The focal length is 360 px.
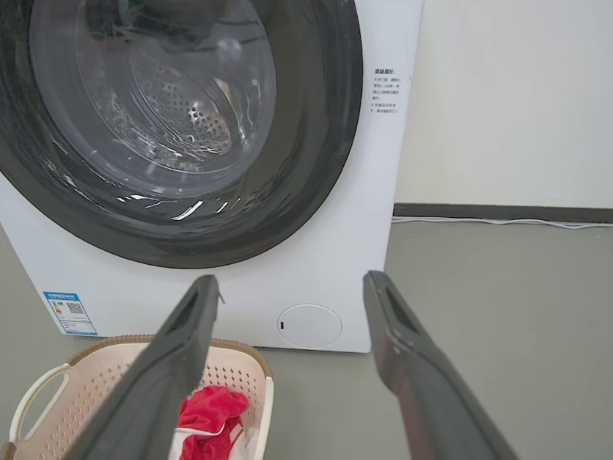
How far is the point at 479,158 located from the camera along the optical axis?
106.5 cm

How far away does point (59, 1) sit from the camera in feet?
1.380

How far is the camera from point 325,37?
40.6 cm

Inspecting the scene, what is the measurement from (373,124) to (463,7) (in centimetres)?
60.3

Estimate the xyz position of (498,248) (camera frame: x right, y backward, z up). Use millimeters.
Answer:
(519, -1005, -50)

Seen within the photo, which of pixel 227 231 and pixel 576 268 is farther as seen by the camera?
pixel 576 268

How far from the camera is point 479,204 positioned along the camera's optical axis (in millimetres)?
1140

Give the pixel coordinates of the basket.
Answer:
[95,391]

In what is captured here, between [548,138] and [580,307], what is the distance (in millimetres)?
480

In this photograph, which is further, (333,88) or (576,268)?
(576,268)

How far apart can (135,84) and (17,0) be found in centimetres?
15.1

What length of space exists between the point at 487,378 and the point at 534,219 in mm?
687

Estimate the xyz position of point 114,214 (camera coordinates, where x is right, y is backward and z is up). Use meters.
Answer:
(-0.281, -0.519, 0.023)

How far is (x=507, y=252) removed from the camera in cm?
99.2

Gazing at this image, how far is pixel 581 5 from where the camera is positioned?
2.791 ft

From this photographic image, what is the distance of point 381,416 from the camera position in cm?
58.6

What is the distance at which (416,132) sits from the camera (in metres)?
1.016

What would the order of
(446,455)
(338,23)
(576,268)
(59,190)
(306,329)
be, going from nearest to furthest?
(446,455) → (338,23) → (59,190) → (306,329) → (576,268)
